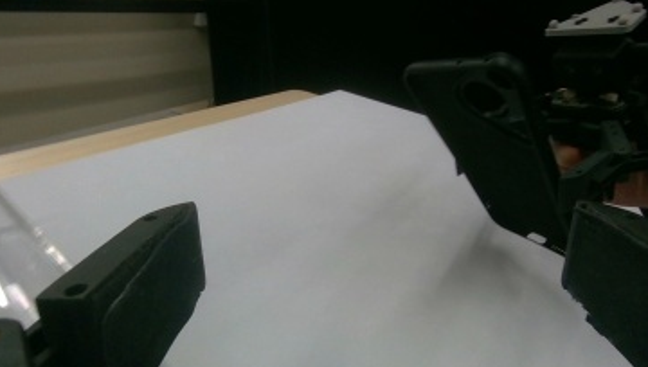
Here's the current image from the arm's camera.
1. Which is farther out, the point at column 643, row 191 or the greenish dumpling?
I can't answer that: there isn't a greenish dumpling in the photo.
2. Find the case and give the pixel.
column 492, row 143
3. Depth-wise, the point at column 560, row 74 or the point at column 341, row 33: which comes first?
The point at column 560, row 74 is closer.
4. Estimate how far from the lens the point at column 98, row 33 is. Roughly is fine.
Depth: 147 cm.
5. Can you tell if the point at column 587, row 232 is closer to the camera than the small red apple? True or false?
I can't find the small red apple in this picture.
